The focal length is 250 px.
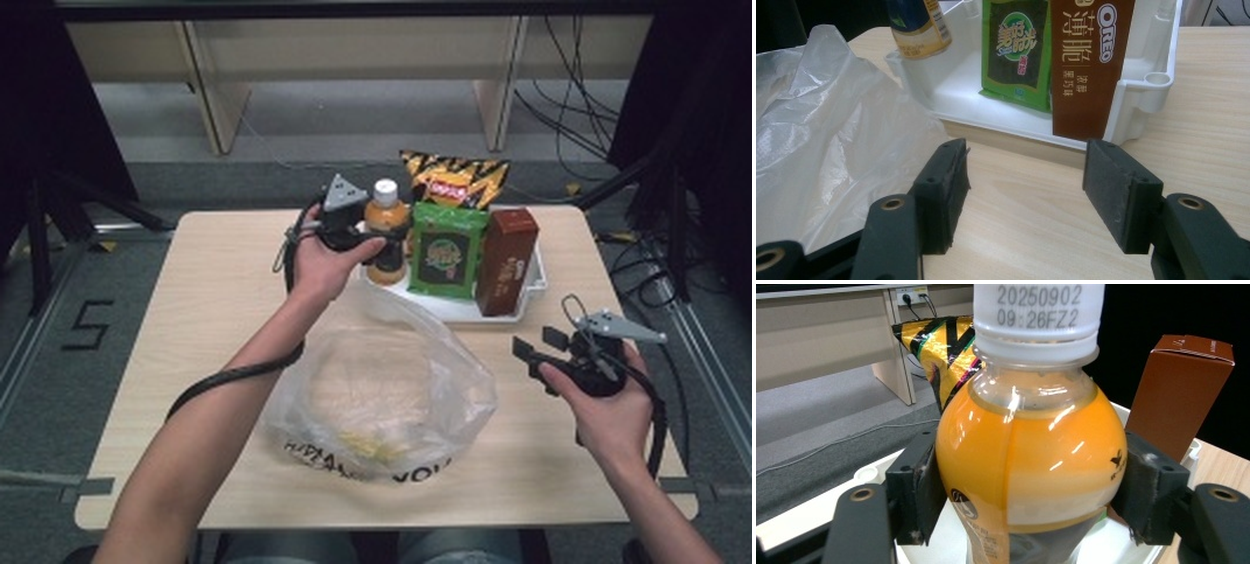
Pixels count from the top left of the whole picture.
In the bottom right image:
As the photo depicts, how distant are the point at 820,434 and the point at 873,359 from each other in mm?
494

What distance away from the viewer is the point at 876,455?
4.052ft

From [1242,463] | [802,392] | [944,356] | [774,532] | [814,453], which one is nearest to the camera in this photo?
[944,356]

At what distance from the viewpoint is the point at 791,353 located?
1077mm

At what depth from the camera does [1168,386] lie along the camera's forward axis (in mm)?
187

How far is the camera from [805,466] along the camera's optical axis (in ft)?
3.806

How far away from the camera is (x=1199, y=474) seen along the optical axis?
0.340m

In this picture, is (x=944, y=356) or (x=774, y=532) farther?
(x=774, y=532)

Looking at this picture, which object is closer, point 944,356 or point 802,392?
point 944,356

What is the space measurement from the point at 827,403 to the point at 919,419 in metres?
0.630

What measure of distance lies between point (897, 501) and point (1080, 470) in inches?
1.93

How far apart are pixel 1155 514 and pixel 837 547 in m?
0.077

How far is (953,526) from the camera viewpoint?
0.268 meters

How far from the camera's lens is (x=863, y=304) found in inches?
46.15

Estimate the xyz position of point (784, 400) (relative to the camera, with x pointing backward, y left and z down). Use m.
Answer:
(-1.588, 1.384, -0.154)

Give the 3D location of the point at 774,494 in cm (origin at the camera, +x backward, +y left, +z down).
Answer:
(-103.2, 94.1, 28.8)

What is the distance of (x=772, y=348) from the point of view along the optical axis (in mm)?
1030

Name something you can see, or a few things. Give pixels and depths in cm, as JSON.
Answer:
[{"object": "brown box", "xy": [1181, 395], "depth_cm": 18.5}, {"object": "bottle", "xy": [1030, 453], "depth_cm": 5.6}]
